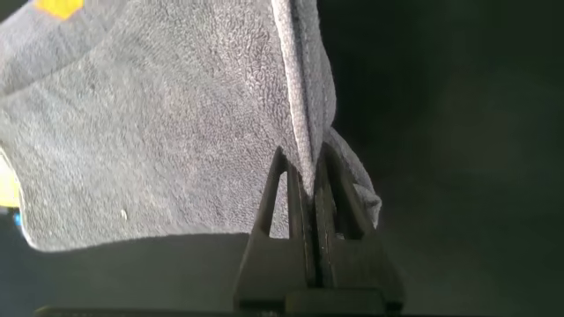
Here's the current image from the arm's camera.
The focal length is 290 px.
**Question:** Which is at a greater distance from the camera, the point at (89, 28) or the point at (538, 270)?
**Answer:** the point at (89, 28)

**Question:** Please estimate how far the point at (89, 28) lies from the point at (538, 270). Give it in mm. No need to be exact. Say it as you would aloud.
**Answer:** three hundred thirty-seven millimetres

**Question:** Can you tell me whether the point at (19, 144) or the point at (222, 158) is closer to the camera?
**Answer:** the point at (222, 158)

**Question:** Which is at a greater distance from the camera, the point at (27, 142) or the point at (211, 70)?
**Answer:** the point at (27, 142)

**Question:** Say the depth of the point at (48, 151). Give it in mm. No need to be exact. Say it as you would aloud.
**Answer:** two hundred fifty millimetres

